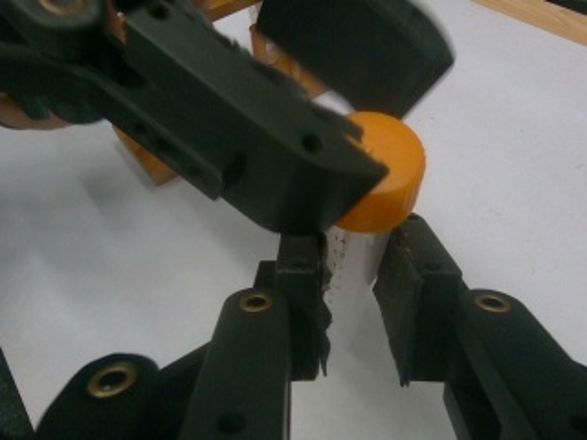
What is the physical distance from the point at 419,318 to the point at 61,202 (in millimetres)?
281

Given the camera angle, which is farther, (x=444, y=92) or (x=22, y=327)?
(x=444, y=92)

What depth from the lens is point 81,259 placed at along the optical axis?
10.01 inches

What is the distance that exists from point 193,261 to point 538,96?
0.301 meters

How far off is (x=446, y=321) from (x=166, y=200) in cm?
23.7

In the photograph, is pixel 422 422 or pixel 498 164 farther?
pixel 498 164

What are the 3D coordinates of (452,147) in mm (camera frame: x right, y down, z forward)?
(118, -54, 290)

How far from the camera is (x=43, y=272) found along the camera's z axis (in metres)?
0.250

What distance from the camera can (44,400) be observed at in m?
0.205

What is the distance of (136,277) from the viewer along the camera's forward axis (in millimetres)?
244

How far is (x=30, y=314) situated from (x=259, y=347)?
9.01 inches

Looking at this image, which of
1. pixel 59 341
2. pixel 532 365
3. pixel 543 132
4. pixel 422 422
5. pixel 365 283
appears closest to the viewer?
pixel 532 365

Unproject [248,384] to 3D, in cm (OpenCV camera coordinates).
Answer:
(-0.6, 2.2, 5.4)

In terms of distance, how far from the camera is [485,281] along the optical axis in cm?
22.6

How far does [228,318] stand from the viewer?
0.068m

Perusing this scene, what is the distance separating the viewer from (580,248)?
0.234m

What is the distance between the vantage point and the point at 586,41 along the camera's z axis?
39.1cm

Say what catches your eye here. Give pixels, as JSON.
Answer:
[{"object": "orange-capped tube", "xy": [382, 184]}]
